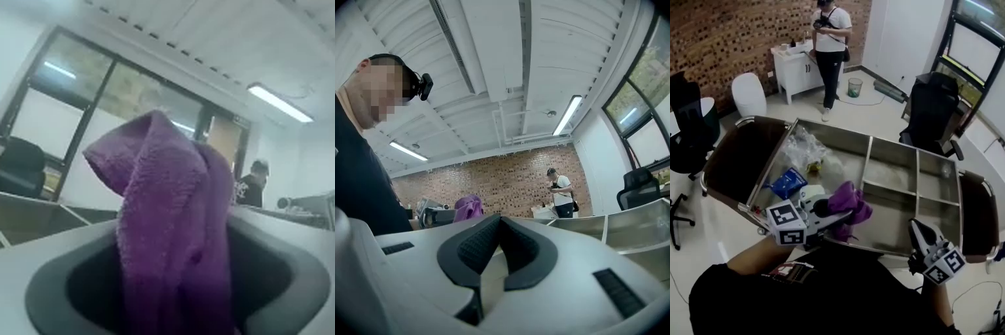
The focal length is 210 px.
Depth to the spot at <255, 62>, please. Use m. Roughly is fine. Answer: 2.3
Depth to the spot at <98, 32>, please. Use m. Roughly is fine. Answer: 2.3
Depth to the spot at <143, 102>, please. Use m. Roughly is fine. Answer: 2.8
